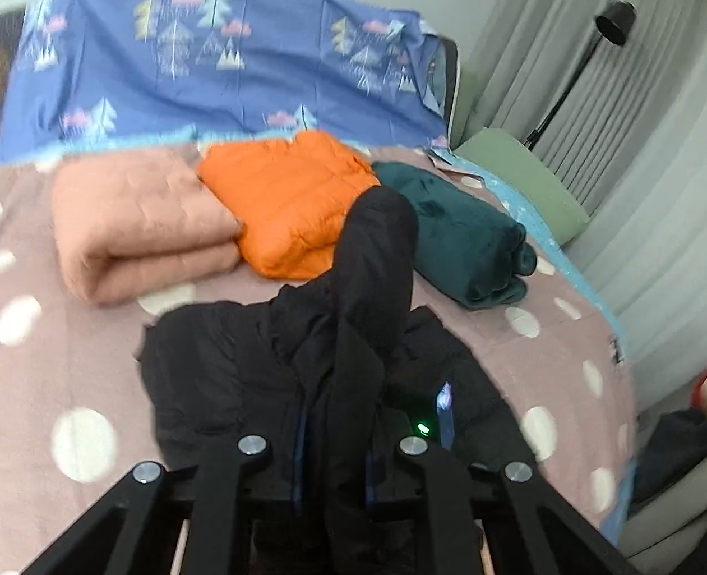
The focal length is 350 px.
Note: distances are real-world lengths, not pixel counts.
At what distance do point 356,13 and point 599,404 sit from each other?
121.6cm

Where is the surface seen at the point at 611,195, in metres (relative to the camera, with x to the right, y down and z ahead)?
(0.905, -0.320, 0.925)

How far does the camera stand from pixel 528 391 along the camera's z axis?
42.4 cm

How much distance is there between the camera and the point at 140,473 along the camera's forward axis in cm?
6.1

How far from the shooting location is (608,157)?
891 mm

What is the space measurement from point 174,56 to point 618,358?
1.33 m

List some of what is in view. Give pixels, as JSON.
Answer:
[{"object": "black puffer jacket", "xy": [218, 362]}]

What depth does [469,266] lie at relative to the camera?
442 millimetres

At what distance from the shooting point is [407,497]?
0.07m

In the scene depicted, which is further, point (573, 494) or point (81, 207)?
point (573, 494)

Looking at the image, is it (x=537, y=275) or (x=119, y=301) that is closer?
(x=119, y=301)

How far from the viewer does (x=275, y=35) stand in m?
0.80

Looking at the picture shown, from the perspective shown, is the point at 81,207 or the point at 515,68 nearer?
the point at 81,207

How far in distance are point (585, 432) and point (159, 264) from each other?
0.62m

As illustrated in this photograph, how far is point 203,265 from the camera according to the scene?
1.226 feet

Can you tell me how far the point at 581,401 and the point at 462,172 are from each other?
72.4 centimetres

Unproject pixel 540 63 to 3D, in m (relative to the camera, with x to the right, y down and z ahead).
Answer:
(0.776, -0.907, 1.031)

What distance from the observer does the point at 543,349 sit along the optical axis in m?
0.48
